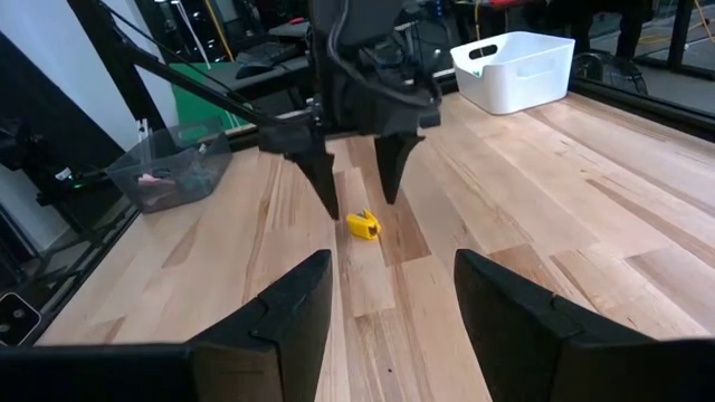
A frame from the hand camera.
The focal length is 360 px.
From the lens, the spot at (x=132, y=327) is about 34.6 cm away.
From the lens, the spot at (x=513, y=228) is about 33.5 cm away.
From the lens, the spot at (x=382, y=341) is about 26.5 cm away.
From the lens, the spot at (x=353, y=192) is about 46.8 cm away.
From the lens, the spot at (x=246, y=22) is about 359.5 cm away.
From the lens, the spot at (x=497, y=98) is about 55.2 cm away.
